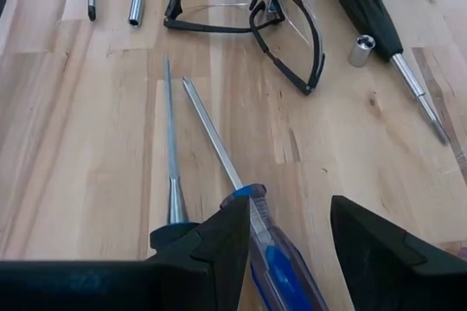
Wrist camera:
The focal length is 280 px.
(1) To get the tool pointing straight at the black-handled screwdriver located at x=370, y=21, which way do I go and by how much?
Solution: Just 7.8 cm to the right and 8.1 cm up.
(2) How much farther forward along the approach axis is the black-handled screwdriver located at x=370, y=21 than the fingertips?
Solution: Roughly 16.3 cm.
